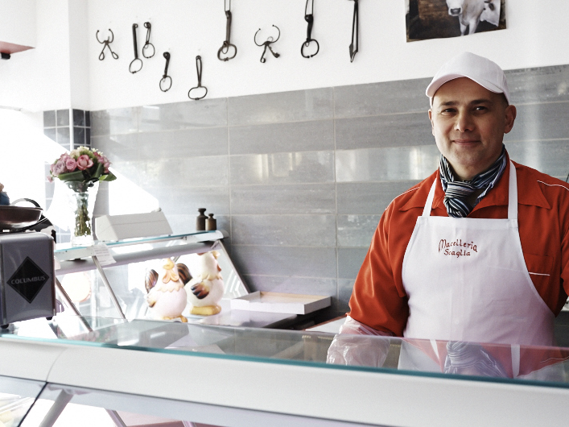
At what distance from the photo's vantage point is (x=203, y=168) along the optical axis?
4286mm

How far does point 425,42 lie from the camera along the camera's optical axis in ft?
11.6

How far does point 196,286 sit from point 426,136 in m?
1.56

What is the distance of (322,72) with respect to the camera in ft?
12.6

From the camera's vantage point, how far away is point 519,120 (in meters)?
3.35

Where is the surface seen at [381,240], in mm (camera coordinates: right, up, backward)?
(270, -75, -1773)

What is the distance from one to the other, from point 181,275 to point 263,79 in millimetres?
1357

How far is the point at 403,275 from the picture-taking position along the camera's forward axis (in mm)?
1718

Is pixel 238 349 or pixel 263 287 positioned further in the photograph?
pixel 263 287

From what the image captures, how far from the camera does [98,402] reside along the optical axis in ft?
3.36

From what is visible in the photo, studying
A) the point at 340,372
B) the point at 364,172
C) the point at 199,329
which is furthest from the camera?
the point at 364,172

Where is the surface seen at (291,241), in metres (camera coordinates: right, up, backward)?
(0.05, -0.18, -4.02)

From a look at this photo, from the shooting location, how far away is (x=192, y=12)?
4248 mm

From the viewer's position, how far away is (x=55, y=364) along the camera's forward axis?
107cm

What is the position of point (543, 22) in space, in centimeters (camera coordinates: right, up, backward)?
(133, 98, -325)

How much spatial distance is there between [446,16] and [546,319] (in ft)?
7.50

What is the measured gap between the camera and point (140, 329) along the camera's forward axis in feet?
3.88

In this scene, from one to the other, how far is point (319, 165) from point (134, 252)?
4.10 feet

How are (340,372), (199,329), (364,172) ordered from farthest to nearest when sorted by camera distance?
(364,172), (199,329), (340,372)

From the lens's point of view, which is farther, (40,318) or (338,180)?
(338,180)

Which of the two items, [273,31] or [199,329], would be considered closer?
[199,329]

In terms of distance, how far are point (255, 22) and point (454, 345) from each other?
11.1ft

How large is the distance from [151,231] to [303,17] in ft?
5.19
